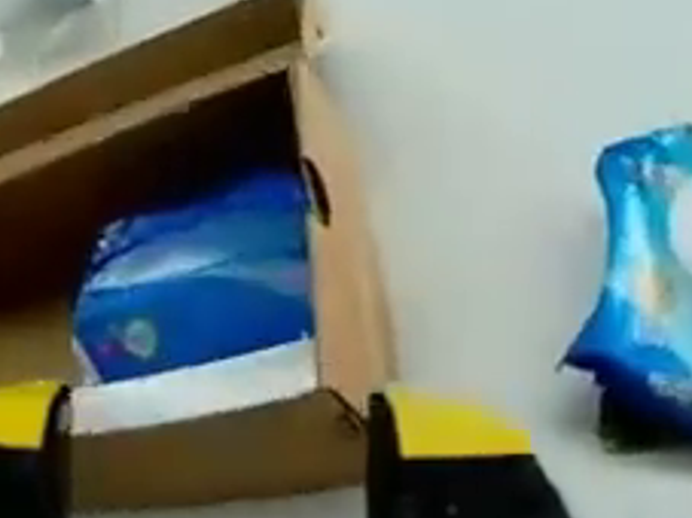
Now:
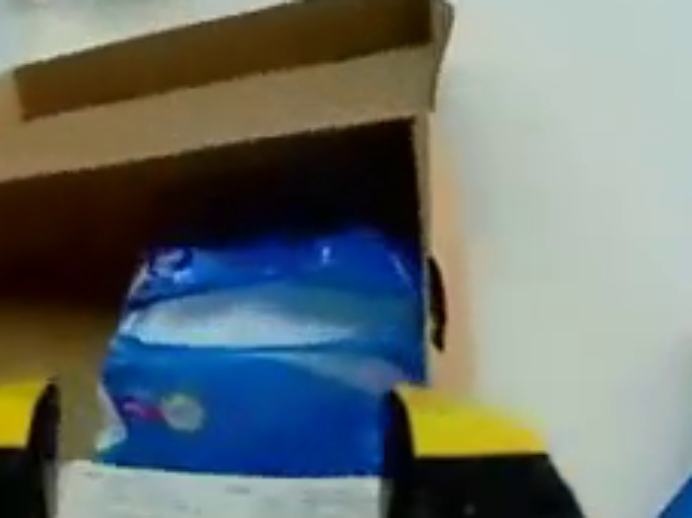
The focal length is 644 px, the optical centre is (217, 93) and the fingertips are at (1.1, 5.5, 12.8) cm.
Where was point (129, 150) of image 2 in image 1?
[71, 146]
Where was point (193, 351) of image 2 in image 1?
[143, 287]
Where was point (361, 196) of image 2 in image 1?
[261, 145]
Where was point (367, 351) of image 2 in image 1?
[279, 254]
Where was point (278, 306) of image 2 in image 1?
[206, 242]
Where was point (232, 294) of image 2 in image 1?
[168, 242]
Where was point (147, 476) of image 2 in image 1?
[115, 385]
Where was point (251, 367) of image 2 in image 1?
[190, 287]
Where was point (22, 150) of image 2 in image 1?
out of view
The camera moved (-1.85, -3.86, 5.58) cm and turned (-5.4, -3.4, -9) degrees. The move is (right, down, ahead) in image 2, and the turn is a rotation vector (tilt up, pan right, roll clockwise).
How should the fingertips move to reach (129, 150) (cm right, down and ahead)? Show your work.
In image 1: (71, 146)
Lens distortion: small
With the camera's turn undone = (71, 146) rotated by (5.4, 3.4, 9) degrees = (109, 65)
Shift in y = 65 - 150 = -85 px
Pixels from centre = 65 - 93 = -28 px
Depth = (focal length * move down - pixels from centre * move ahead) / shift = (644 * (-3.86) - (-28) * 5.58) / (-85) = (-2485.84 - (-156.24)) / (-85) = -2329.6 / (-85) = 27.4 cm
Right of the camera = (x - centre x) * depth / focal length = (129 - 217) * 27.4 / 644 = -3.7 cm
Down from the camera = (y - centre y) * depth / focal length = (150 - 93) * 27.4 / 644 = 2.4 cm
From the fingertips = (right, down, depth) - fingertips = (-3.7, 2.4, 27.4) - (1.1, 5.5, 12.8) = (-4.8, -3.1, 14.6) cm
Between the fingers? no
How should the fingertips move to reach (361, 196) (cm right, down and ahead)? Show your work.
In image 1: (261, 145)
Lens distortion: small
With the camera's turn undone = (261, 145) rotated by (5.4, 3.4, 9) degrees = (295, 94)
Shift in y = 94 - 196 = -102 px
Pixels from centre = 94 - 93 = 1 px
Depth = (focal length * move down - pixels from centre * move ahead) / shift = (644 * (-3.86) - 1 * 5.58) / (-102) = (-2485.84 - 5.58) / (-102) = -2491.42 / (-102) = 24.4 cm
Right of the camera = (x - centre x) * depth / focal length = (361 - 217) * 24.4 / 644 = 5.5 cm
Down from the camera = (y - centre y) * depth / focal length = (196 - 93) * 24.4 / 644 = 3.9 cm
From the fingertips = (right, down, depth) - fingertips = (5.5, 3.9, 24.4) - (1.1, 5.5, 12.8) = (4.4, -1.6, 11.6) cm
Between the fingers? no
